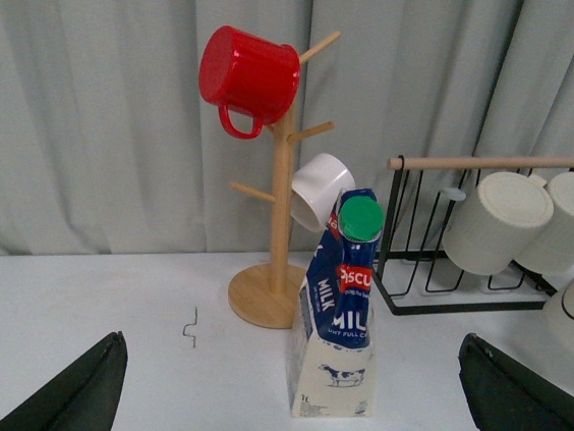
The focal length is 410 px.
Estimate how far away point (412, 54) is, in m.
0.464
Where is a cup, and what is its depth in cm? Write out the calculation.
Pixel: (249, 75)
Edges: (229, 134), (260, 39)
Apparent size = √((260 - 229)² + (134 - 39)²) = 100 px
Actual size ≈ 8.2 cm
Depth = focal length · actual size / apparent size = 410 · 8.2 / 100 = 33.6 cm
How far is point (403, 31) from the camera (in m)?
0.448
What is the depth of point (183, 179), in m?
0.533
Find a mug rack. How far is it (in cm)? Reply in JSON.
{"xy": [433, 285], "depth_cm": 54.3}
